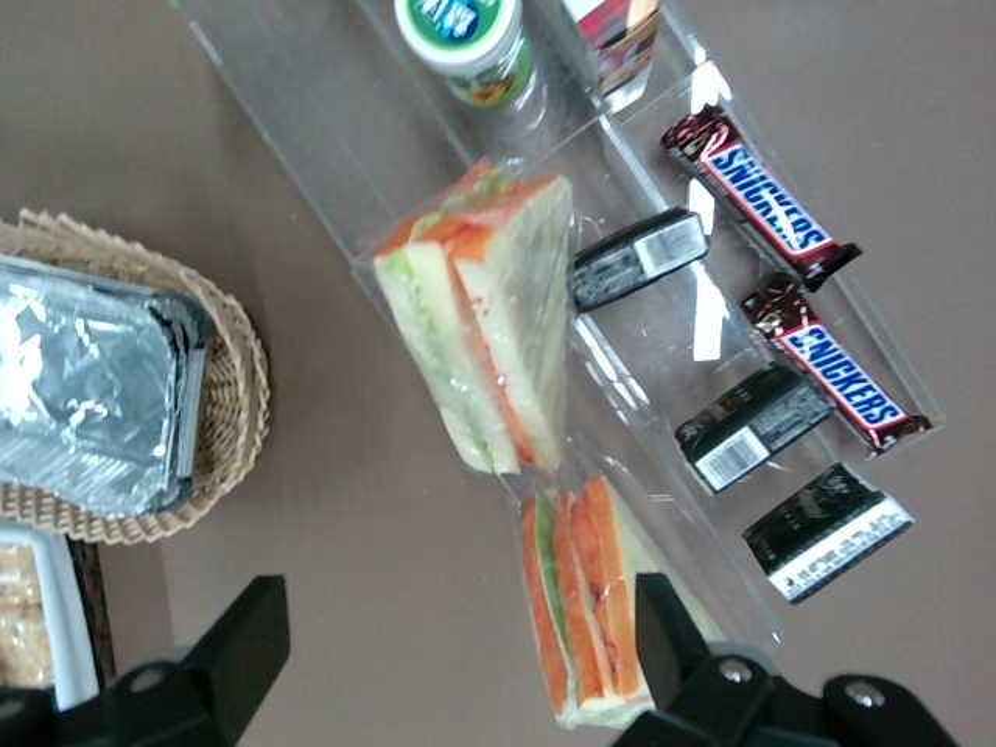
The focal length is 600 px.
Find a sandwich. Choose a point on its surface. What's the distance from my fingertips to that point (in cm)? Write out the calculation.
Where the fingertips would meet: pixel (467, 580), depth ~ 15.5 cm
Sandwich: pixel (472, 271), depth ~ 18.7 cm
Ahead = object depth - fingertip depth = 18.7 - 15.5 = 3.2 cm
Right of the fingertips ~ 0.0 cm
Down from the fingertips ~ -8.5 cm
Total distance = sqrt(ahead**2 + right**2 + down**2) = sqrt(3.2**2 + 0.0**2 + (-8.5)**2) = 9.1 cm
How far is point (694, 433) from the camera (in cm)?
32.3
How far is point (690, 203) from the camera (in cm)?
41.1
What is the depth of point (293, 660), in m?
0.516
